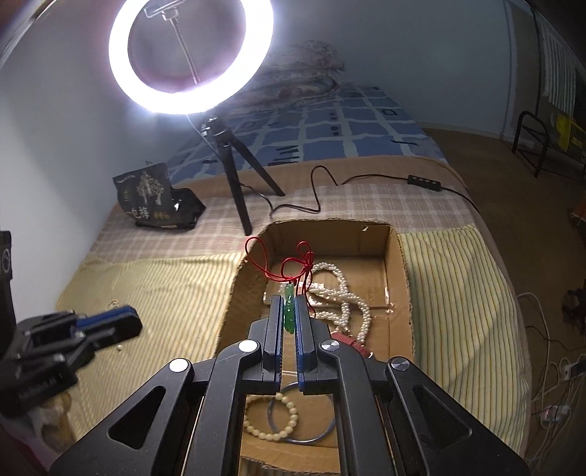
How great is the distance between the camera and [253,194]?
0.454 meters

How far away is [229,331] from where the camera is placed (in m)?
0.209

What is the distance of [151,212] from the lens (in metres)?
0.418

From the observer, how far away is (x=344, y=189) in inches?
15.78

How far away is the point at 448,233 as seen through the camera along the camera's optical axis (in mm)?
277

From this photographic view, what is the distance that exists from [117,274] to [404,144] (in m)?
0.772

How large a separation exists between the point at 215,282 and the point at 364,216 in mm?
252

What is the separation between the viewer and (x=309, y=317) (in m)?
0.097

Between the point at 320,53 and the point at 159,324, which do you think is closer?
the point at 159,324

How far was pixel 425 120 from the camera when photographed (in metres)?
1.210

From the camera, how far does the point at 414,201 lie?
344 millimetres

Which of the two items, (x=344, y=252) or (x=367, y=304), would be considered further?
(x=344, y=252)

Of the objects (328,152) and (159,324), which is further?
(328,152)

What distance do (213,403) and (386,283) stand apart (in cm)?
24.8

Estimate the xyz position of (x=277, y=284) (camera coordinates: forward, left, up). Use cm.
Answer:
(28.8, 1.4, -5.3)

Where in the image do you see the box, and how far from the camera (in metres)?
(401, 271), 0.209 metres

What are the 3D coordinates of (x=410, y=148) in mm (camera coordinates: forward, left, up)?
(491, -318, 247)
